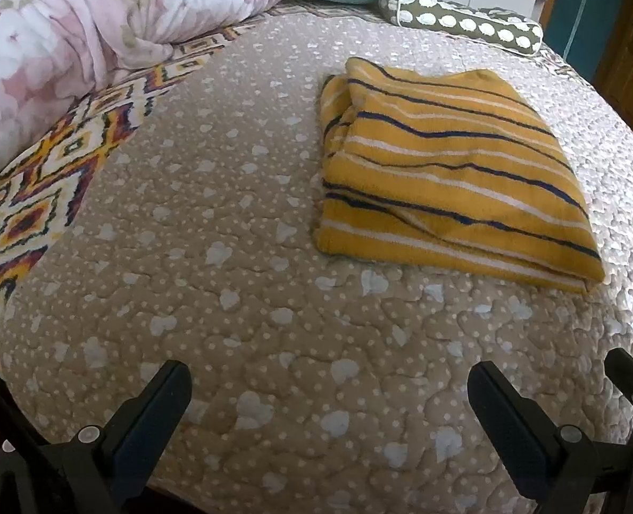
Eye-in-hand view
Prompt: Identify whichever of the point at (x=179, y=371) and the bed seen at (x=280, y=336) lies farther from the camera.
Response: the bed seen at (x=280, y=336)

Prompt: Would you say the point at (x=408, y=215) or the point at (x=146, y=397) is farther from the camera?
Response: the point at (x=408, y=215)

